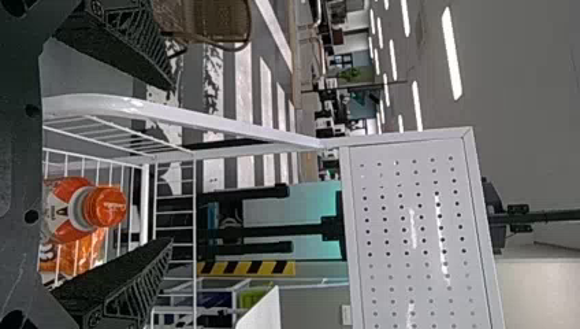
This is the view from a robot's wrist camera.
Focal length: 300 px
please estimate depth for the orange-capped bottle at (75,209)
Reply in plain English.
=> As far as I can tell, the orange-capped bottle at (75,209) is 27 cm from the camera.
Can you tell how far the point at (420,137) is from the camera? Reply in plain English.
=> The photo places the point at (420,137) at a depth of 43 cm.
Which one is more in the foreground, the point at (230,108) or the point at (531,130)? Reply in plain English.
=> Checking the point at (230,108) against the point at (531,130), the one with less depth is the point at (531,130).
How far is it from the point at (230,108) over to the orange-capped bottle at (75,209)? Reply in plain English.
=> The distance of the point at (230,108) from the orange-capped bottle at (75,209) is about 311 cm.
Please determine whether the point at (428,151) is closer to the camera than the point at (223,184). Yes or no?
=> Yes.
